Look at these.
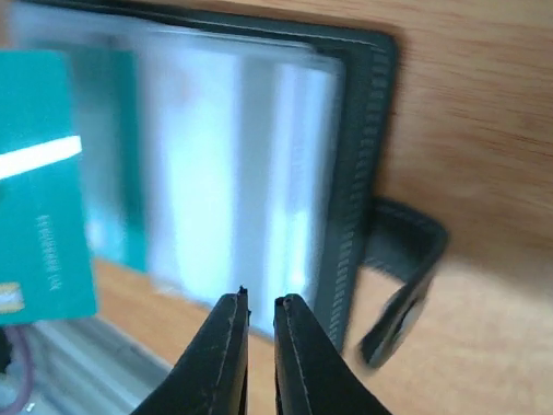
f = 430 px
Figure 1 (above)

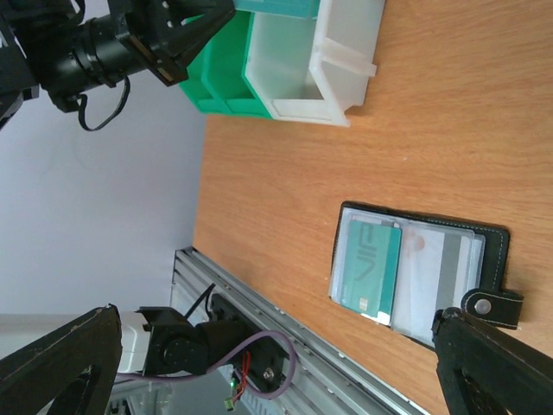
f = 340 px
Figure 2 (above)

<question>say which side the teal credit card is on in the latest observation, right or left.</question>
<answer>Right</answer>
